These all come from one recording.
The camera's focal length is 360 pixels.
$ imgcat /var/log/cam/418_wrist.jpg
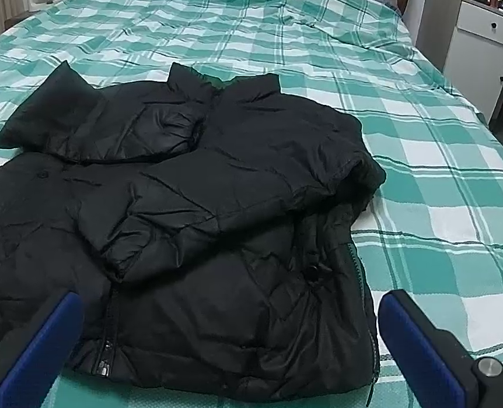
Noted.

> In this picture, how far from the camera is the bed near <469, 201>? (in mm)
502
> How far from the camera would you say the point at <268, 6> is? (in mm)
1335
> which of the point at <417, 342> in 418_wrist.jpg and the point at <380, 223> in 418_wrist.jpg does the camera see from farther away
point at <380, 223> in 418_wrist.jpg
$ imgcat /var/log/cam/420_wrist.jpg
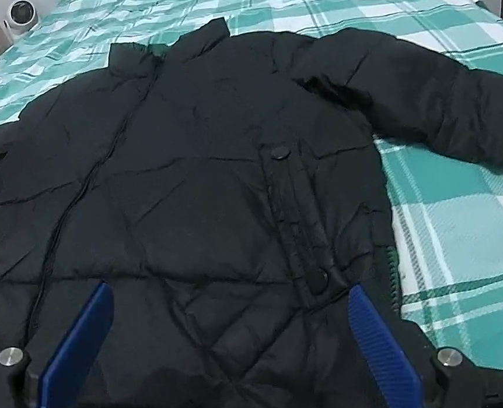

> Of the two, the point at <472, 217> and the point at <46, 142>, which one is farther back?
point at <46, 142>
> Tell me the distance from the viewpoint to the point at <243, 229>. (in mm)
227
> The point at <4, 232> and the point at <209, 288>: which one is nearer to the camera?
point at <209, 288>
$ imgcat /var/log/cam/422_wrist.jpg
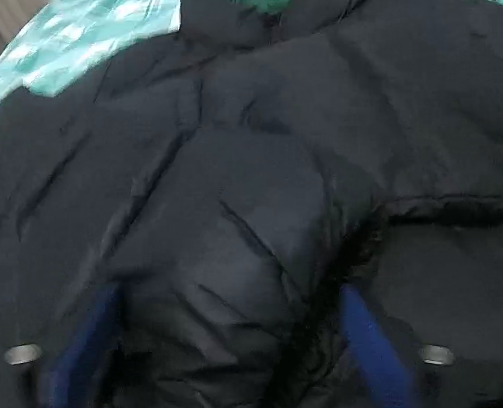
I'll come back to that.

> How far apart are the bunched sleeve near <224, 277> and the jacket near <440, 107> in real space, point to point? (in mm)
153
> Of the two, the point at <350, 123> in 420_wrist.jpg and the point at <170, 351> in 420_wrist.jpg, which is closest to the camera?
point at <170, 351> in 420_wrist.jpg
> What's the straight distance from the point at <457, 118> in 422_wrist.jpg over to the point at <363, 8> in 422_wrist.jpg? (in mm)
171
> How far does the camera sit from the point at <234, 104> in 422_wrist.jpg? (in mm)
210
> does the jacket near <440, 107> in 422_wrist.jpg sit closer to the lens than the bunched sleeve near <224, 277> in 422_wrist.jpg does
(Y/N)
N.
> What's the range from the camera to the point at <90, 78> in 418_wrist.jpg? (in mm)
717
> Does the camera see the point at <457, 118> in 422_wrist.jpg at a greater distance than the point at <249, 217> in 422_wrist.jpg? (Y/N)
Y.
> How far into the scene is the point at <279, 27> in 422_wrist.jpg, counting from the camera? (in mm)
294
